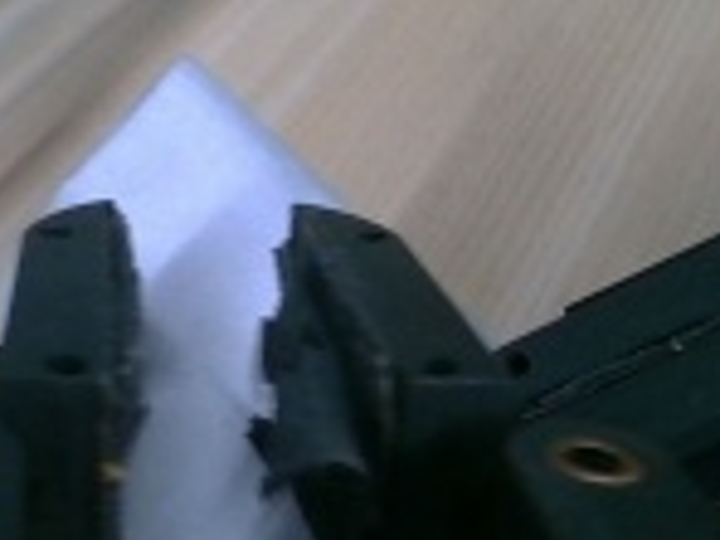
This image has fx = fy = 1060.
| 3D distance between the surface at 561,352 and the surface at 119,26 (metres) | 0.09 |
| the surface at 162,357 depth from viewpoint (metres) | 0.09 |
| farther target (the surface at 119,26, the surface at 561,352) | surface at 119,26 |
